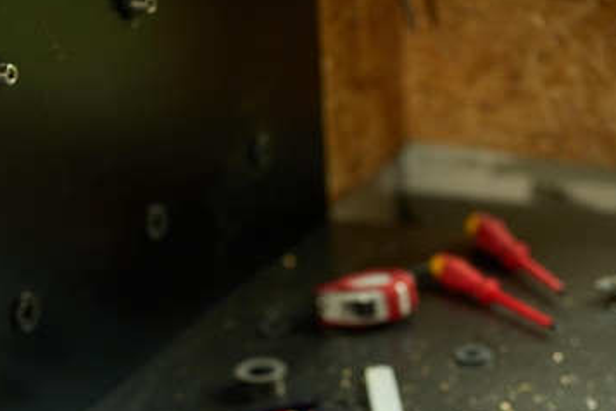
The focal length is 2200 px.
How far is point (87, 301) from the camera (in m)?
1.77
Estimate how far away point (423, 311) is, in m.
1.89
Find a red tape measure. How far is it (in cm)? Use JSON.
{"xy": [366, 297], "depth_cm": 185.0}
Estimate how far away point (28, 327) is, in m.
1.70
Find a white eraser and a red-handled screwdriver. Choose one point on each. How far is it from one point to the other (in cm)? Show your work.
White eraser: at (383, 401), depth ≈ 175.2 cm
Red-handled screwdriver: at (480, 287), depth ≈ 187.7 cm
Gap in the image plane ≈ 13.7 cm
Depth gap = 187.7 - 175.2 = 12.5 cm
Distance = √(gap in the image plane² + depth gap²) = √(13.7² + 12.5²) = 18.5 cm
